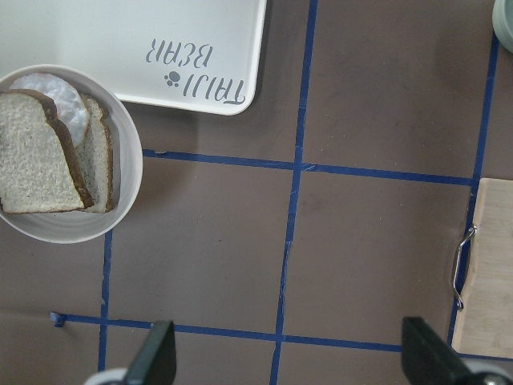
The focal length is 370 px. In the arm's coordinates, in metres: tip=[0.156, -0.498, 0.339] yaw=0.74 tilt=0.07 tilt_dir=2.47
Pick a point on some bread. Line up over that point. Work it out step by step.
Bread: pixel (42, 180)
Where the gripper would land: (271, 225)
Error right in the image ≈ -0.239 m
Error up in the image ≈ 0.066 m
Image right, in the arm's axes = (cos(yaw), sin(yaw)) = (cos(0.74), sin(0.74)) = (0.738, 0.674)
Image up, in the arm's axes = (-sin(yaw), cos(yaw)) = (-0.674, 0.738)
Move = error right × image right + error up × image up = -0.239 × (0.738, 0.674) + 0.066 × (-0.674, 0.738) = (-0.221, -0.112) m
New position = tip + move = (0.156, -0.498) + (-0.221, -0.112) = (-0.065, -0.610) m
Length of the move = √((-0.221)² + (-0.112)²) = 0.248 m
Lined up to begin with (within 0.02 m)? 0.248 ≥ 0.02, so no
